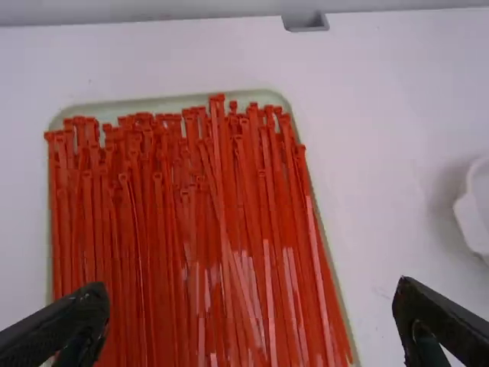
sideways offset of the shallow pale green tray at x=167, y=99 from fingertips: 9.5 cm to the left.
fingertip plane to the shallow pale green tray at x=167, y=99: 27.5 cm.
Cam view up-or-down from the tool axis for the shallow pale green tray at x=167, y=99: Up.
